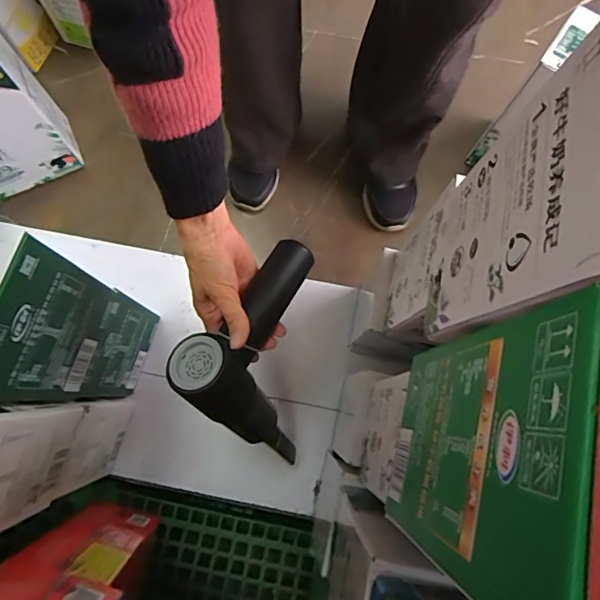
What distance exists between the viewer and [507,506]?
0.173 metres

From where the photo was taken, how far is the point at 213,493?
2.401 feet

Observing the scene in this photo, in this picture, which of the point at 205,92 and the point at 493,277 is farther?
the point at 205,92

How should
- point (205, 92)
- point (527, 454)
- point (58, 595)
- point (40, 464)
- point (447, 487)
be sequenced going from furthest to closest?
point (40, 464), point (58, 595), point (205, 92), point (447, 487), point (527, 454)

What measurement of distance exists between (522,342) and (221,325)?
0.333m

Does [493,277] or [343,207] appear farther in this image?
[343,207]

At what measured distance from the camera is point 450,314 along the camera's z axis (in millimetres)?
302

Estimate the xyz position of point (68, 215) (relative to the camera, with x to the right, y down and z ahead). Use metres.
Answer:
(-0.445, -0.164, 0.905)

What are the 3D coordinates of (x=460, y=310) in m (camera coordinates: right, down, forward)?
(0.093, 0.005, 0.284)

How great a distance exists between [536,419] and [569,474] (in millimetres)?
26

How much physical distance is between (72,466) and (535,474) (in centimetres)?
54.1

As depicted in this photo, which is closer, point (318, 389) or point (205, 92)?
point (205, 92)

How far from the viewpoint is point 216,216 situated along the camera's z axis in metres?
0.443

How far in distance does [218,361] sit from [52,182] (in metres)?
0.700

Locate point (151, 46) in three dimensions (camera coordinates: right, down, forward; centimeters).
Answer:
(-10.2, -17.5, 31.4)

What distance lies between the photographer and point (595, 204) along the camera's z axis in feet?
0.530

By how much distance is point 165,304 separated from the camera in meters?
0.767

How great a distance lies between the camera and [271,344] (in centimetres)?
48.6

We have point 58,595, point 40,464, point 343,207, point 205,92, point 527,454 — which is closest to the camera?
point 527,454

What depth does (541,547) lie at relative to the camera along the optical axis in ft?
0.478

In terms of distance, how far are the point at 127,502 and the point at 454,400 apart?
58.6cm

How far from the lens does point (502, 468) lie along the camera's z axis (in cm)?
18.1

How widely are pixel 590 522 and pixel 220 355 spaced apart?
326mm
